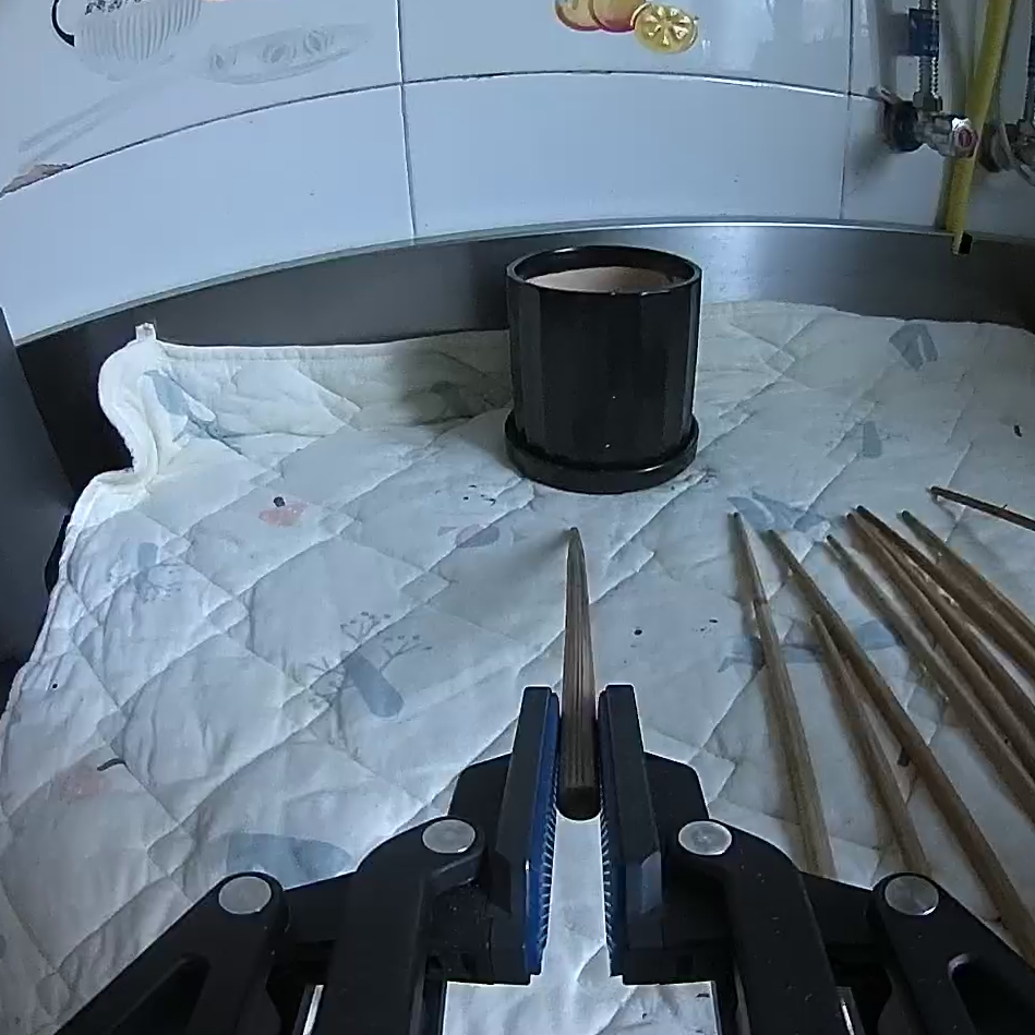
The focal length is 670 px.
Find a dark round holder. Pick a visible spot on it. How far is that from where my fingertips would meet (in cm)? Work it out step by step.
Where the fingertips would meet: at (582, 705), depth ≈ 13.1 cm
Dark round holder: at (603, 321), depth ≈ 30.6 cm
Forward = object depth − fingertip depth = 30.6 − 13.1 = 17.5 cm
Right of the fingertips ≈ 1.0 cm
Down from the fingertips ≈ -13.3 cm
Total distance = √(forward² + right² + down²) = √(17.5² + 1.0² + (-13.3)²) = 22.0 cm
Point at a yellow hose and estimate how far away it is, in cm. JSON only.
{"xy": [991, 45], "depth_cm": 36.2}
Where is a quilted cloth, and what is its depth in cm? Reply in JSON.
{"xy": [312, 606], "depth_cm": 28.5}
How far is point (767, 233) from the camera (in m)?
0.436
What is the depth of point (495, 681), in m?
0.252
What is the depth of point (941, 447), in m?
0.393
